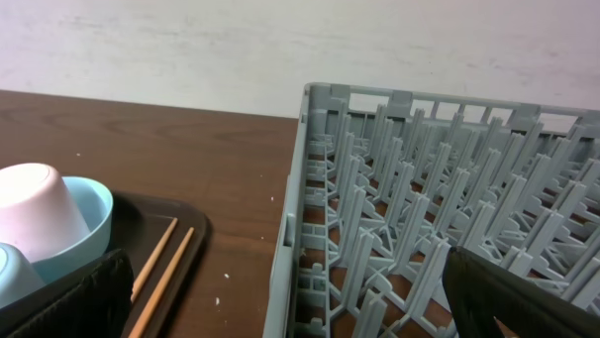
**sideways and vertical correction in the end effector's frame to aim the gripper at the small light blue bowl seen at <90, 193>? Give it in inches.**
7.5 inches left; 3.6 inches down

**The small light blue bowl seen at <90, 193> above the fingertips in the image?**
yes

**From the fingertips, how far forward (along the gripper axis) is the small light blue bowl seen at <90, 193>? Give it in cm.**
20.0 centimetres

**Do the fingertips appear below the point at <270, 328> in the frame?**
no

